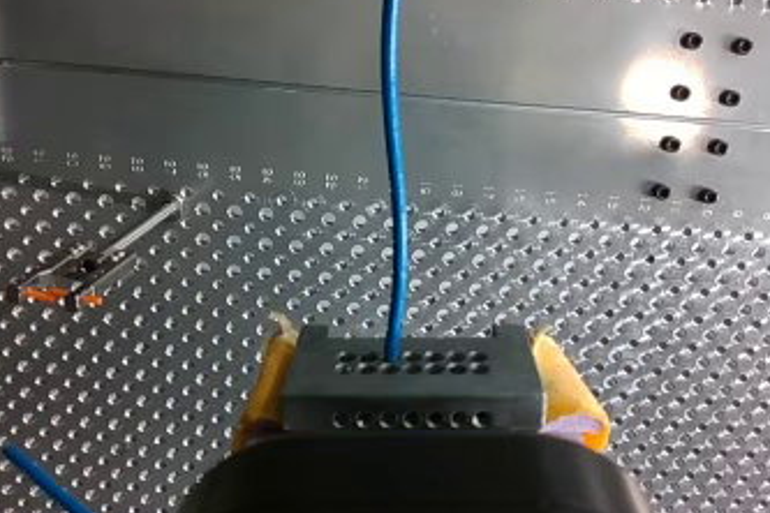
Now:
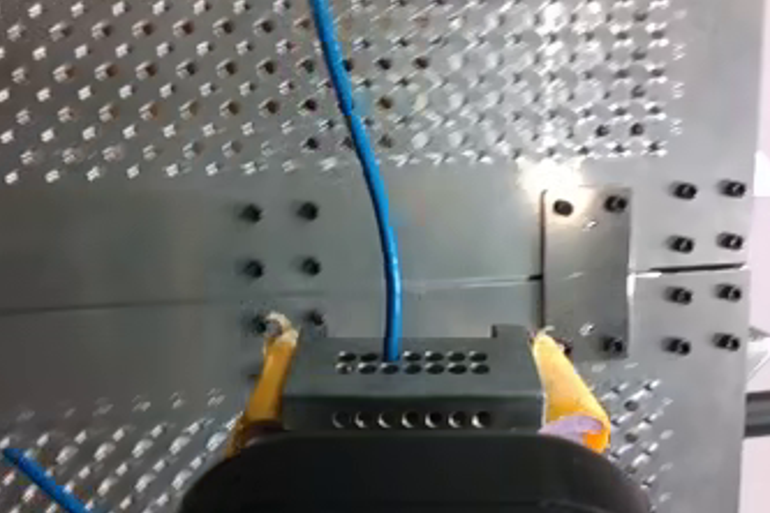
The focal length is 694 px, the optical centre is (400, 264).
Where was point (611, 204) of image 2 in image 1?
out of view
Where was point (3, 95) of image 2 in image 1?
out of view
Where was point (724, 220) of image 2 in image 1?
out of view
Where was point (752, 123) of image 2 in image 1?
out of view
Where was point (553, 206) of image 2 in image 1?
out of view
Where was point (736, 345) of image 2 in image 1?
out of view
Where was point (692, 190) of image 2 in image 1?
out of view
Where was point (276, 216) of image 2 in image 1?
[710, 47]
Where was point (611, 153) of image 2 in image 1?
out of view
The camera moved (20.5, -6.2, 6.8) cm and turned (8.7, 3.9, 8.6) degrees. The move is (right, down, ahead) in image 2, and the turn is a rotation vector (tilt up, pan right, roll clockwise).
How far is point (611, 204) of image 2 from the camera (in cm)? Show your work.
In image 1: out of view, so can't triangulate
Depth by eye ≈ 38.5 cm
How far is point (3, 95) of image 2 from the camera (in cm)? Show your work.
In image 1: out of view, so can't triangulate
Depth by eye ≈ 35.2 cm
